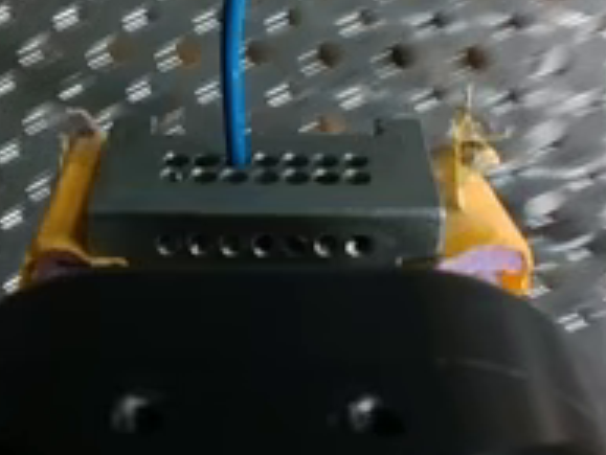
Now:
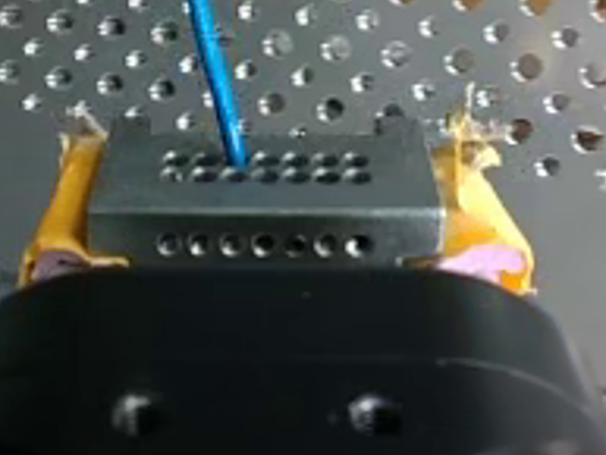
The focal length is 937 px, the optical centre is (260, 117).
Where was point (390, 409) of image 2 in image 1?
on the gripper
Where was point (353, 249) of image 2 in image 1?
moved
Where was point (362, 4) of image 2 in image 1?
out of view
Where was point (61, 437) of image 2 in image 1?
on the gripper
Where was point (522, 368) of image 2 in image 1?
on the gripper
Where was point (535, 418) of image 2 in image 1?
on the gripper
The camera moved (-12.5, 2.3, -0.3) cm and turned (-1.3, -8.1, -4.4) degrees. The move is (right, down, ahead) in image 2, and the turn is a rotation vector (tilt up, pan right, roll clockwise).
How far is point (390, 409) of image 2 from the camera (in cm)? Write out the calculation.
Match in image 1: it moves with the camera, so can't triangulate
Depth: about 7.3 cm
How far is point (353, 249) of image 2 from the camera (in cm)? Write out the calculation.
Match in image 1: it moved, so can't triangulate
Depth: about 11.1 cm
